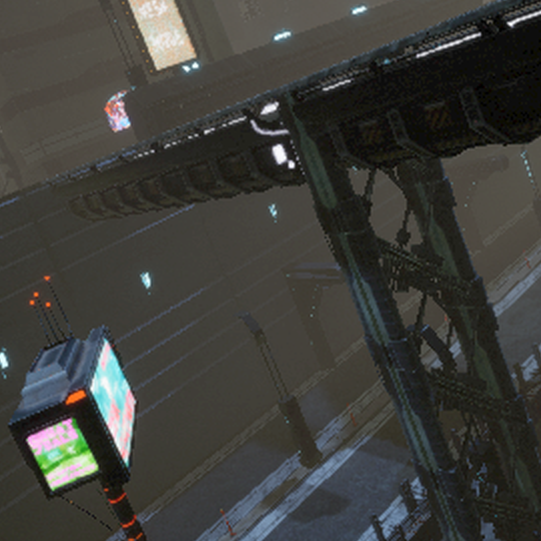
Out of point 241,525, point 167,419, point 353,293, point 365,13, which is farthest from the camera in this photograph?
point 365,13

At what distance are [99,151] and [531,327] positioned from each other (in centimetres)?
2277

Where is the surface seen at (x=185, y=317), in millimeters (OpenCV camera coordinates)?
(-3290, 1676, 24838)

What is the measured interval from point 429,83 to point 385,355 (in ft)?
20.4

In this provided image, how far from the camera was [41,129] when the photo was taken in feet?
105

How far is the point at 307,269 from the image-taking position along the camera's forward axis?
26153mm

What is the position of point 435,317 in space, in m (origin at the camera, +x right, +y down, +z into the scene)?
(7.41, 1.96, 29.37)

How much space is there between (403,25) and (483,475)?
25023mm

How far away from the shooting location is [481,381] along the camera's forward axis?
14.3 meters

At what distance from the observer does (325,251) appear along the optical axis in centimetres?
2911

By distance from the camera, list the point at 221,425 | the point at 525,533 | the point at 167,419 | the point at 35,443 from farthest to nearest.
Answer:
the point at 221,425
the point at 167,419
the point at 525,533
the point at 35,443

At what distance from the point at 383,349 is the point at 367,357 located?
50.0 ft

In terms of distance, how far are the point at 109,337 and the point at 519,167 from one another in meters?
33.3

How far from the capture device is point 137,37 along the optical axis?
25522 mm

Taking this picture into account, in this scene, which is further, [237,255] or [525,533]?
[237,255]

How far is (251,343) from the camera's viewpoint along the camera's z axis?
2667 cm

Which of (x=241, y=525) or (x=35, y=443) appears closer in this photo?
(x=35, y=443)

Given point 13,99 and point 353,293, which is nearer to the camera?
point 353,293

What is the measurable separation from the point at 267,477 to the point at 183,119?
13882 mm

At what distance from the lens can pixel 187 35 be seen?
88.9 feet

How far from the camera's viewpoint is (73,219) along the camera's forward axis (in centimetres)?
2219

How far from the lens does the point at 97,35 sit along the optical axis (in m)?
33.7

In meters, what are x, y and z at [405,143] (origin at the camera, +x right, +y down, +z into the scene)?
(2.08, -2.00, 9.76)
